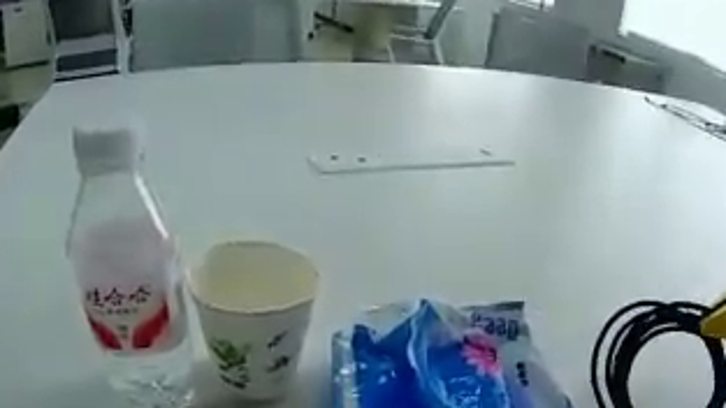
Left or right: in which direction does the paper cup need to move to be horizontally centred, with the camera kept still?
right

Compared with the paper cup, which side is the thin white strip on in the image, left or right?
right

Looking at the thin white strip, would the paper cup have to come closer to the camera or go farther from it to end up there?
farther

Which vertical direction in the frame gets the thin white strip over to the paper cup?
down

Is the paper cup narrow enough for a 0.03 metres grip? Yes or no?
no

